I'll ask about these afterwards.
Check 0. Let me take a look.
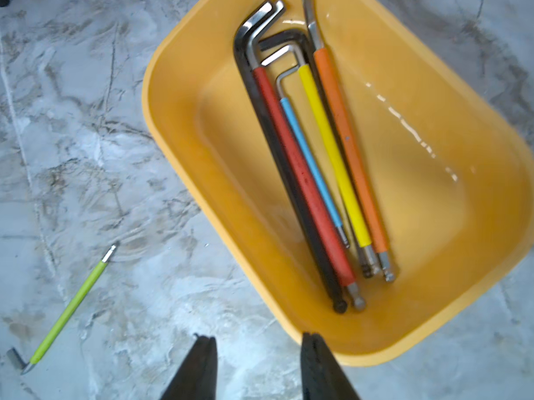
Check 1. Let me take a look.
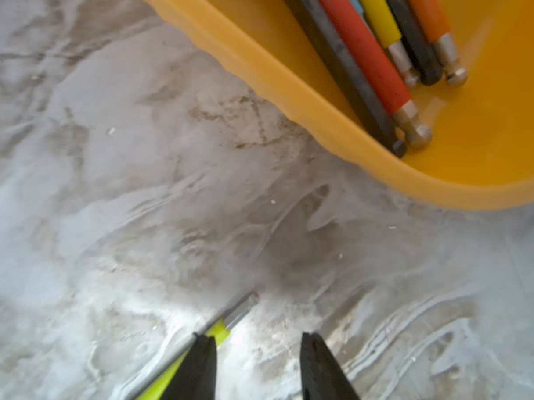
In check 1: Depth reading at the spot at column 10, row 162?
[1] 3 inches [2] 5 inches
[2]
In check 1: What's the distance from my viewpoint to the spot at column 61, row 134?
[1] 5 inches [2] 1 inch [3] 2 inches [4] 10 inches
[1]
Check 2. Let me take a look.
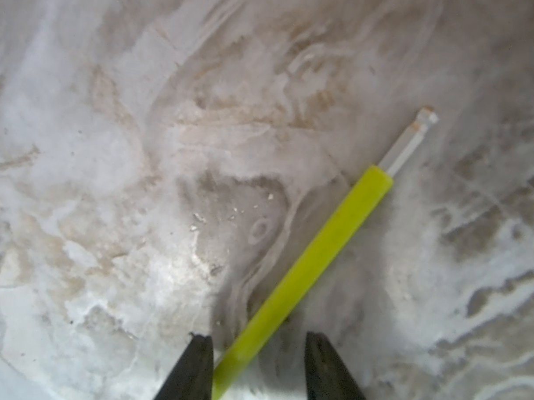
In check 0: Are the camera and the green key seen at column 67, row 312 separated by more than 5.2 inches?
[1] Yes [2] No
[1]
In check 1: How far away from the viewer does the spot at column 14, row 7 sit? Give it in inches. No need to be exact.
5 inches
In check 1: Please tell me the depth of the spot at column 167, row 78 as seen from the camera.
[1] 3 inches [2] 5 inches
[2]
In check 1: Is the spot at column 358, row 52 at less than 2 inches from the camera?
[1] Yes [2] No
[2]
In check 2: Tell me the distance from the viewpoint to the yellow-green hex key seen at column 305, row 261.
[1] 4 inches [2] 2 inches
[1]
